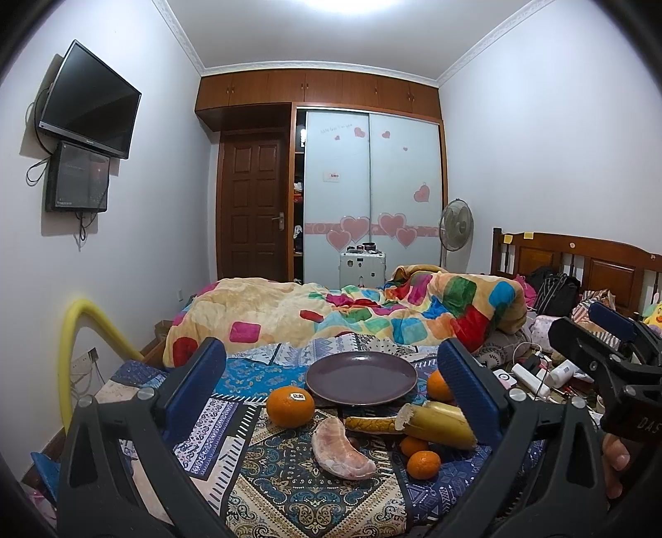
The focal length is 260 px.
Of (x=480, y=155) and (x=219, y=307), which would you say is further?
(x=480, y=155)

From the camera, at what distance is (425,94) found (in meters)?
2.121

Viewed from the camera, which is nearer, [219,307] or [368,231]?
[219,307]

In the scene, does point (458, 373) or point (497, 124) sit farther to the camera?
point (497, 124)

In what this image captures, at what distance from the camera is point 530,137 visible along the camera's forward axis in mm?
1104

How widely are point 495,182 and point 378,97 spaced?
1.388 meters

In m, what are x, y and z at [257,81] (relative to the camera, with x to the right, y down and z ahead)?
(-0.726, -1.812, 1.925)

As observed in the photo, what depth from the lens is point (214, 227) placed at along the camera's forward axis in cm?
268.4

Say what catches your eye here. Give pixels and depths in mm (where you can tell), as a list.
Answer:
- plate (361, 379): 419 mm
- big orange (291, 406): 288 mm
- pink fruit wedge (341, 449): 229 mm
- patterned cloth (290, 488)
- yellow stalk (439, 420): 227 mm

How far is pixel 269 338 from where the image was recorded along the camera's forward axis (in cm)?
68.6

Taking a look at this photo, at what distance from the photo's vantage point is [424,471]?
0.608 ft

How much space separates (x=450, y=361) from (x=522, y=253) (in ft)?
5.634

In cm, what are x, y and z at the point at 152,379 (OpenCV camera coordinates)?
(-46.2, 29.0, 48.7)

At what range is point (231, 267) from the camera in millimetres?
2777

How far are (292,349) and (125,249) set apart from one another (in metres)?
1.283

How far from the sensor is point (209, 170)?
2.574m

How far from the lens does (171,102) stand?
4.657 feet

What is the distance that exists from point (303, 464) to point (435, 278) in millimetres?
923
